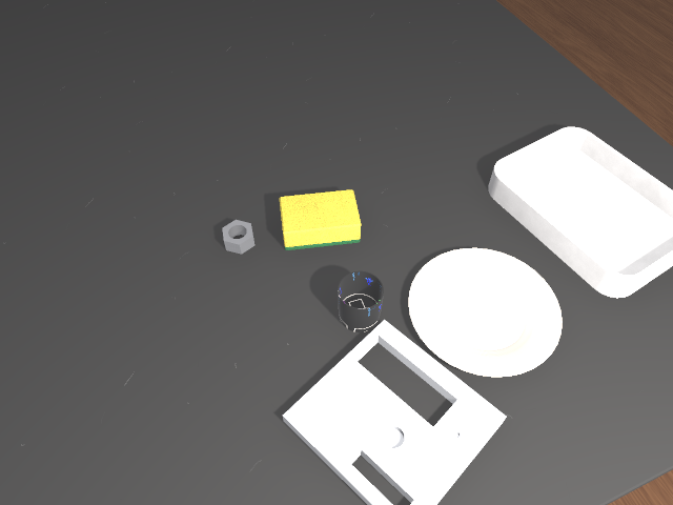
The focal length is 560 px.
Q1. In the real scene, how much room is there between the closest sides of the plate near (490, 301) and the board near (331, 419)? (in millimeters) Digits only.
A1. 5

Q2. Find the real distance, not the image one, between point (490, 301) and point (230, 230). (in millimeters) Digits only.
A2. 347

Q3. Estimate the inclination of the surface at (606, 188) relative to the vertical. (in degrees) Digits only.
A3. 90

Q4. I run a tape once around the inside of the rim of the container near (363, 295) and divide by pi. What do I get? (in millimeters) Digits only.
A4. 50

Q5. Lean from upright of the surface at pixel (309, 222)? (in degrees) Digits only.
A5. 90

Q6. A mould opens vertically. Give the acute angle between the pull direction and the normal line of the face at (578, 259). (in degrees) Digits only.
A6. 90

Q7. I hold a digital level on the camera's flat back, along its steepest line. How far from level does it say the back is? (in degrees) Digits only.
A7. 38

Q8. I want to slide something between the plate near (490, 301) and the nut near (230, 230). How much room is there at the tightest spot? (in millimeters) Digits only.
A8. 215

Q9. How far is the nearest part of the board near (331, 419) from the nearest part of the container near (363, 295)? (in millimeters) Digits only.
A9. 6

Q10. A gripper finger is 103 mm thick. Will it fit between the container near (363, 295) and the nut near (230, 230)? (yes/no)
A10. Yes.

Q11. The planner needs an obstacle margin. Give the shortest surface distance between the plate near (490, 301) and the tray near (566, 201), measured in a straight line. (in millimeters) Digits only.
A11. 54

